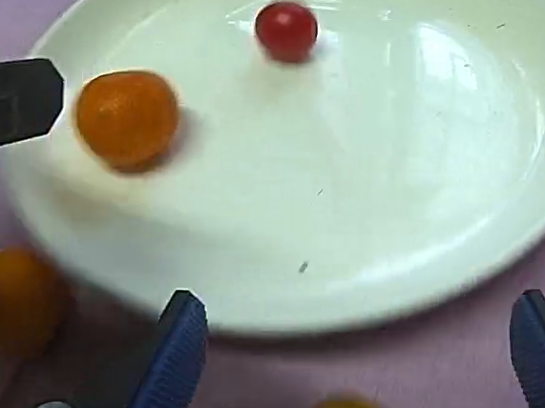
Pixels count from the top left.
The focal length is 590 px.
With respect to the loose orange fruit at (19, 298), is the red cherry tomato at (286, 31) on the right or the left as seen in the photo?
right
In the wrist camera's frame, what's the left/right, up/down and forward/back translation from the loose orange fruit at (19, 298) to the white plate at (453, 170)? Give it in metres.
right: 0.150 m / up: 0.042 m / forward: 0.062 m
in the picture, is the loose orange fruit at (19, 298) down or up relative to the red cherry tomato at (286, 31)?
down
